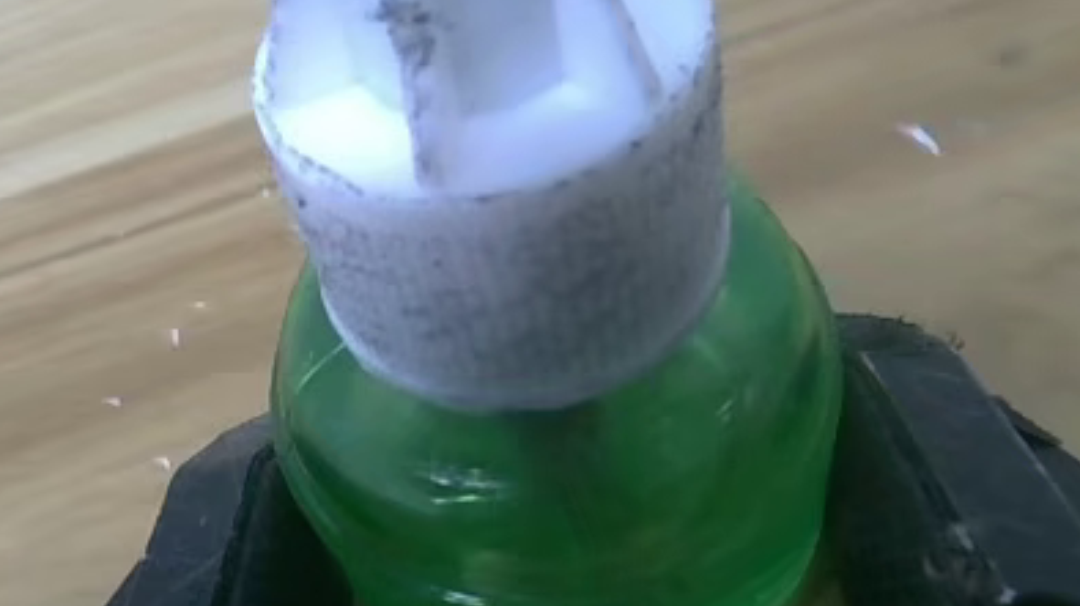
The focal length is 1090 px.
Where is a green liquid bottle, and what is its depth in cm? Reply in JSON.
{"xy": [587, 560], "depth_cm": 7.0}
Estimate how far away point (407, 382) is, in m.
0.065
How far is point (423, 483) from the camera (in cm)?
6.9
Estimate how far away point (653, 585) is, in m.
0.072
